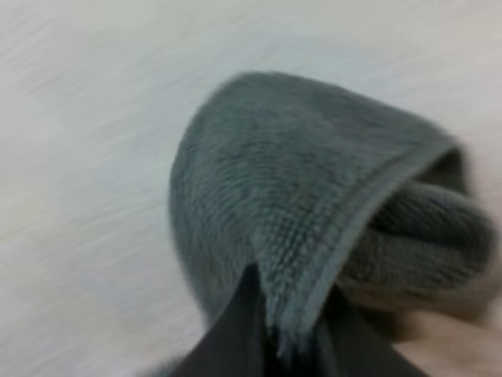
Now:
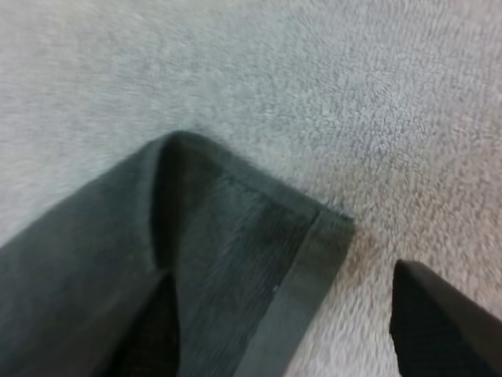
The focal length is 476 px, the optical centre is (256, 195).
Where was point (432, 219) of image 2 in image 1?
out of view
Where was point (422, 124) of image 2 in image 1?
out of view
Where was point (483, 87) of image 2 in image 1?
out of view
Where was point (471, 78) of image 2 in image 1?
out of view
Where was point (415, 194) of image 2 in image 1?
out of view
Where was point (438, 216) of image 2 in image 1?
out of view
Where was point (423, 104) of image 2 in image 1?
out of view
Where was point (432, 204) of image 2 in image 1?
out of view
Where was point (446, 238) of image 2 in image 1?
out of view
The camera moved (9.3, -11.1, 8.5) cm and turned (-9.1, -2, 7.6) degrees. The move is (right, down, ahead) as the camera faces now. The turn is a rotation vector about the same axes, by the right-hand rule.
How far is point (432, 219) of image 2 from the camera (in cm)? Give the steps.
In image 1: out of view, so can't triangulate
Depth by eye: about 18.7 cm
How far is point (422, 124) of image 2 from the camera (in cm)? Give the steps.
In image 1: out of view, so can't triangulate
Depth by eye: about 19.2 cm
